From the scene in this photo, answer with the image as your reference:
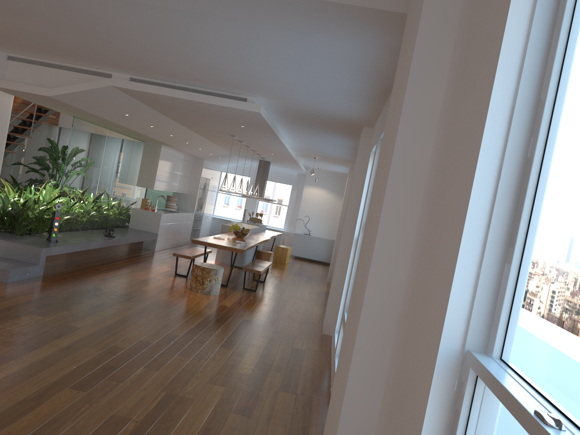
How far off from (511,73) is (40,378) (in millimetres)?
3686

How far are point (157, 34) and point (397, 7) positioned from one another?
227 cm

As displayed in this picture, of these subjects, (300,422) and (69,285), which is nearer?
(300,422)

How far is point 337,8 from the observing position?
2.63 m

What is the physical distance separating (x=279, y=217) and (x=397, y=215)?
46.4ft

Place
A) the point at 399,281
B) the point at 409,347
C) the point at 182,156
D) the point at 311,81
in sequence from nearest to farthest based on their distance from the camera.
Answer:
the point at 409,347 → the point at 399,281 → the point at 311,81 → the point at 182,156

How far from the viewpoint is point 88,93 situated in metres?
6.09

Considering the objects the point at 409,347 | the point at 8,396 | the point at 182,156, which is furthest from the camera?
the point at 182,156

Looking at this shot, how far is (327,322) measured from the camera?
6.47m

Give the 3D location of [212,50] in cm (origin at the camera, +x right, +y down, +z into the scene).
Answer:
(-65, -140, 420)

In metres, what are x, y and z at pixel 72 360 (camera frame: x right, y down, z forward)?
(-1.74, 1.15, 4.03)

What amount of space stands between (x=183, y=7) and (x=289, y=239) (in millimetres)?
12729

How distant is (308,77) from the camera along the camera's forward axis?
4491 millimetres

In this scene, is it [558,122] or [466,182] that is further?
[466,182]

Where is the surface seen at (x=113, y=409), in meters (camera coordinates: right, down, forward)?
(-1.18, 1.28, 3.35)

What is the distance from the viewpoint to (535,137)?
106 cm

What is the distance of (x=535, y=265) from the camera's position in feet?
3.20

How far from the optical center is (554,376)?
82cm

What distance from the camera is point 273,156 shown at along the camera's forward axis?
36.8ft

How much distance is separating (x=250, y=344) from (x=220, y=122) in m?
3.39

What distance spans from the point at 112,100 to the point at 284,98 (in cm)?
244

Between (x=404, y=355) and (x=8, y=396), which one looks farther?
(x=8, y=396)

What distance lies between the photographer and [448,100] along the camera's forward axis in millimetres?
1580
